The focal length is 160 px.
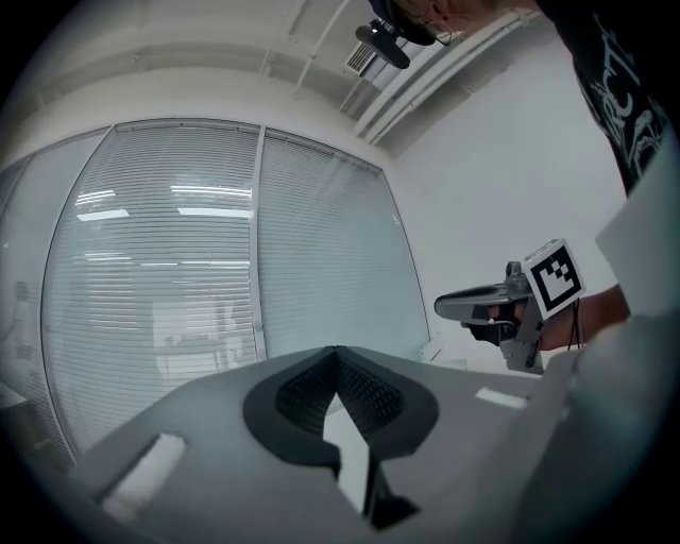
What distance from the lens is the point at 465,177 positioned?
1021mm

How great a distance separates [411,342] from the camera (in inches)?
36.83

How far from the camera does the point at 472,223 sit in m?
0.984

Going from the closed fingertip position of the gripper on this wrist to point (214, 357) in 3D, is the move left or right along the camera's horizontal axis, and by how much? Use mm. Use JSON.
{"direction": "left", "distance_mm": 433}

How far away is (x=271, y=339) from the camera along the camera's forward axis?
1.784ft

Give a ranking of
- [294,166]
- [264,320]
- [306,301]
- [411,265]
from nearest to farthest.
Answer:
[264,320]
[306,301]
[294,166]
[411,265]

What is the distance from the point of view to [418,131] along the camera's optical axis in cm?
136.2

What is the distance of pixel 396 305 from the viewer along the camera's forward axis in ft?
3.113

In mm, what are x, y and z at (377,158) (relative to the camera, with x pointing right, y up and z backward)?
(384, 1152, -1428)

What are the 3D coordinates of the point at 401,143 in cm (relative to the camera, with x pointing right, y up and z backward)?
(71.4, 149.4, -152.8)

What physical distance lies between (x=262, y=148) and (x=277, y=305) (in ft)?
2.923

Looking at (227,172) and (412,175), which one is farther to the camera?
(412,175)

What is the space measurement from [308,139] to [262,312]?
1.183m

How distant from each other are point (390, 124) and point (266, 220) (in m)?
1.638

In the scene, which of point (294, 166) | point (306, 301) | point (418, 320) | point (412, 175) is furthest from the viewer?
point (412, 175)

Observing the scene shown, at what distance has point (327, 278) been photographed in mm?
745

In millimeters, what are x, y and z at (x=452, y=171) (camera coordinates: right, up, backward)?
(983, 875, -1108)

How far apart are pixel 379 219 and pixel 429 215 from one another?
523 mm

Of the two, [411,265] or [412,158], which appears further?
[412,158]

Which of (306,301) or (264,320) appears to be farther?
(306,301)

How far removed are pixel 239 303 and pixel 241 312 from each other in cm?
3.5

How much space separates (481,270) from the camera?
91.2 cm

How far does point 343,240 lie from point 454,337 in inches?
42.25

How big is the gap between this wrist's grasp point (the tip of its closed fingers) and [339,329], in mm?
628

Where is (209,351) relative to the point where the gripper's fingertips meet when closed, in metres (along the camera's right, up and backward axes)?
(-0.446, -0.217, -0.307)

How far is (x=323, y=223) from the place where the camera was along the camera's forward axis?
82.7 cm

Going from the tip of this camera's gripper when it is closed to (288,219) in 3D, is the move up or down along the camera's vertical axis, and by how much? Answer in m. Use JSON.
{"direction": "up", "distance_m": 0.298}
